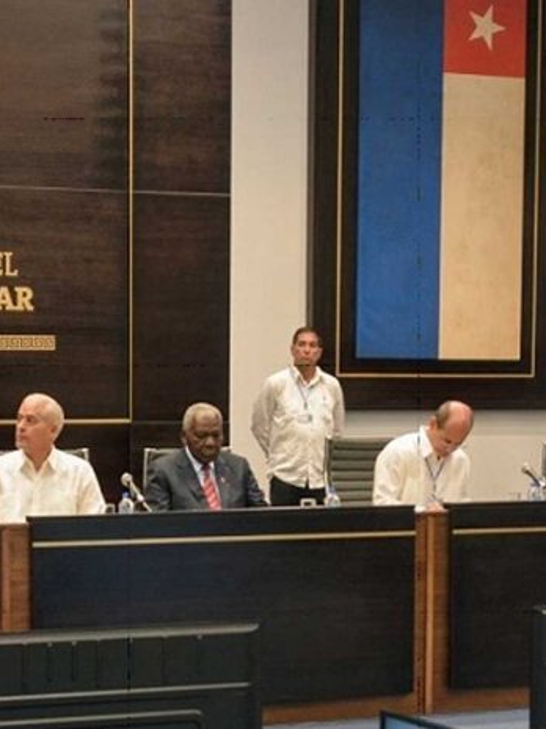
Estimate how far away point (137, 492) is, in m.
5.152
